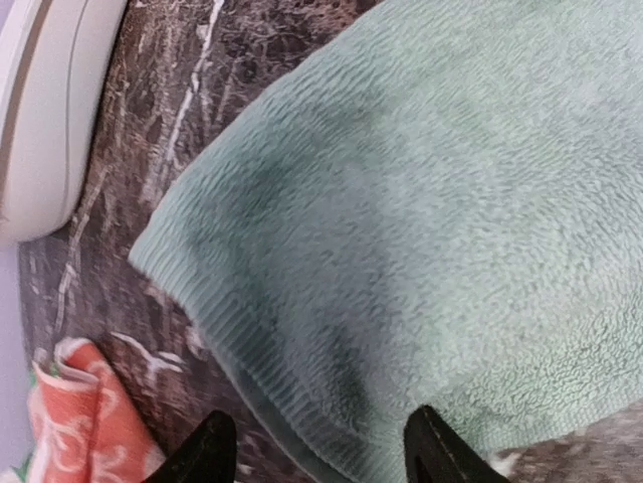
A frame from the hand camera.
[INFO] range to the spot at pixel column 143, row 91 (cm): 17.6
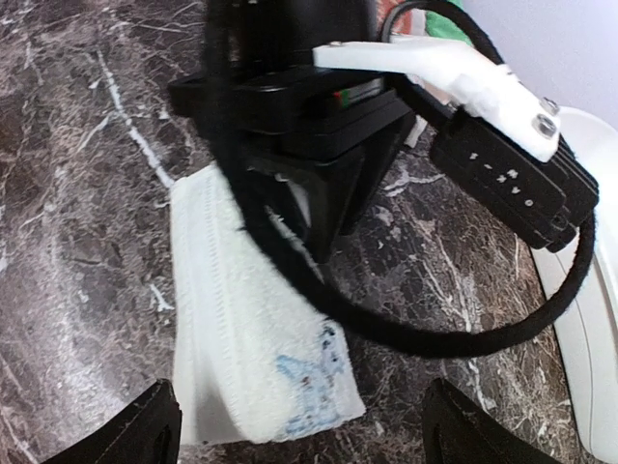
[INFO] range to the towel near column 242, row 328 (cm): 11.9
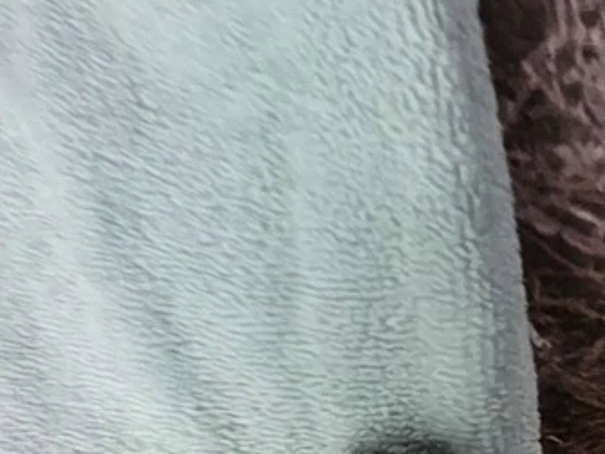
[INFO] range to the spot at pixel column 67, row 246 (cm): 13.9
